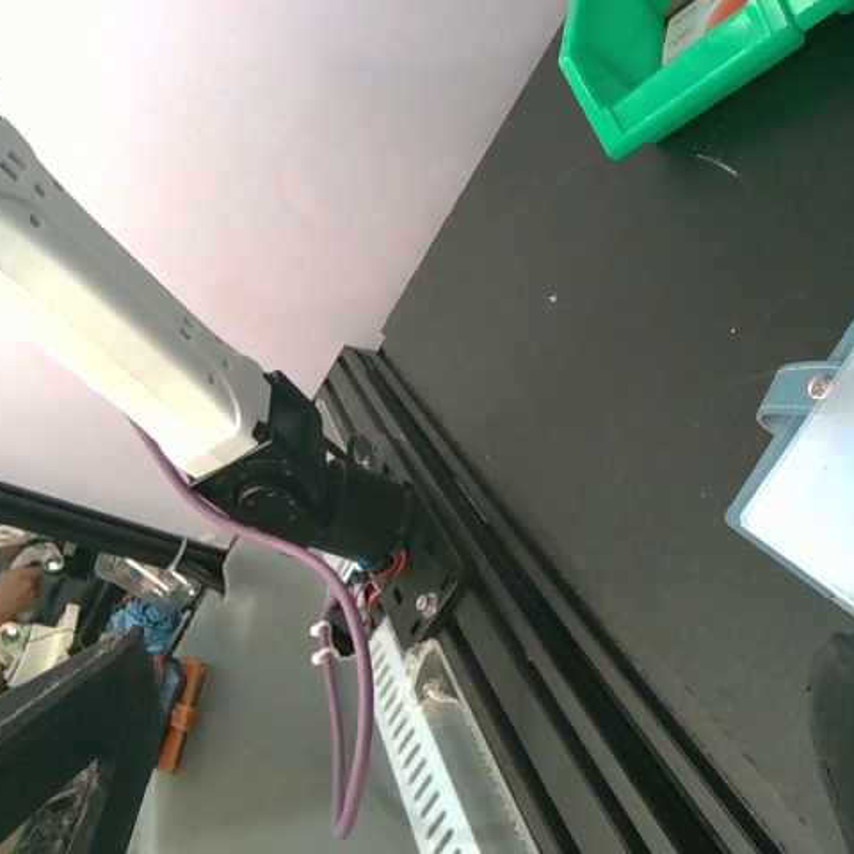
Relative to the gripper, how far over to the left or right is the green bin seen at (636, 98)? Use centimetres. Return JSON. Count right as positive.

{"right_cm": 8.9}

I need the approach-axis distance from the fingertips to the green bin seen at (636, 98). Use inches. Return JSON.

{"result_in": 14.6}

